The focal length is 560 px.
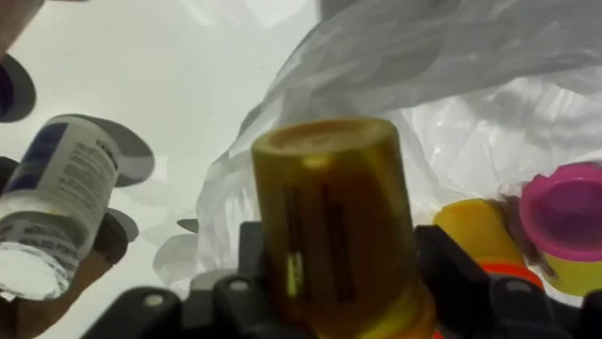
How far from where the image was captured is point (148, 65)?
0.844 feet

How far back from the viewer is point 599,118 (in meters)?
0.274

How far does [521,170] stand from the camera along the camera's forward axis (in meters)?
0.291

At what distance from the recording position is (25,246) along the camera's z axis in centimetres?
21.7

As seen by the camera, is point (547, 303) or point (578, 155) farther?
point (578, 155)

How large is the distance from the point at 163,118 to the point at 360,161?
0.556ft

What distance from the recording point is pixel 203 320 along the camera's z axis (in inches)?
4.60

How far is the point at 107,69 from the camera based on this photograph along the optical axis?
0.848 ft

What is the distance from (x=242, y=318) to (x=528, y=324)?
0.176 ft

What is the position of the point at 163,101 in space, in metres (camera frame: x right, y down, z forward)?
(-0.068, -0.034, 0.270)

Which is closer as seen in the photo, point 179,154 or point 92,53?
point 92,53

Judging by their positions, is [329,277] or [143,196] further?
[143,196]

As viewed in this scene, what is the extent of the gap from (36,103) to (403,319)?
221 mm

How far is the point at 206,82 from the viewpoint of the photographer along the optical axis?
264mm

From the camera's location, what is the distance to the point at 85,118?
0.278 m

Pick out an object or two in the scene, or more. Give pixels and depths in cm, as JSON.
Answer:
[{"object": "table", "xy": [179, 48], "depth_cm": 25.1}, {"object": "yellow tub", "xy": [329, 208], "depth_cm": 13.3}, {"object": "white bottle", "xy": [60, 197], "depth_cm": 23.7}]

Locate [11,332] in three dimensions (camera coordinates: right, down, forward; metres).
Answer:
(-0.162, 0.092, 0.295)
